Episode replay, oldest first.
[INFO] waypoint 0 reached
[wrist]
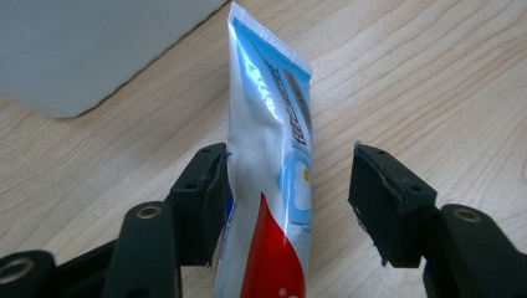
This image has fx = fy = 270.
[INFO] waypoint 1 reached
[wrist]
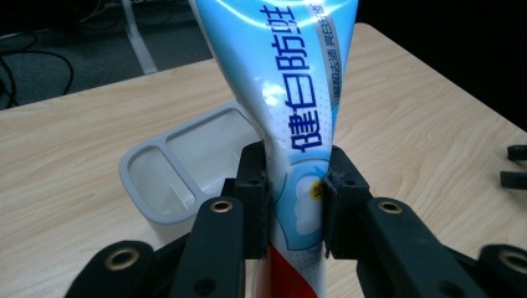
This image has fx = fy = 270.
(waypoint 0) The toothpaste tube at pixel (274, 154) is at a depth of 9.5 centimetres.
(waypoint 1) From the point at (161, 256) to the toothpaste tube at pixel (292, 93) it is 5.7 centimetres.
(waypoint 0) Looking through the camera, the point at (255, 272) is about 8.6 centimetres away.
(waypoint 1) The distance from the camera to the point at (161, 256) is 6.5 centimetres.
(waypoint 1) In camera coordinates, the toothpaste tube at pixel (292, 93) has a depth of 8.3 centimetres.
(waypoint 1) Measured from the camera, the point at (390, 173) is 36.6 centimetres away.
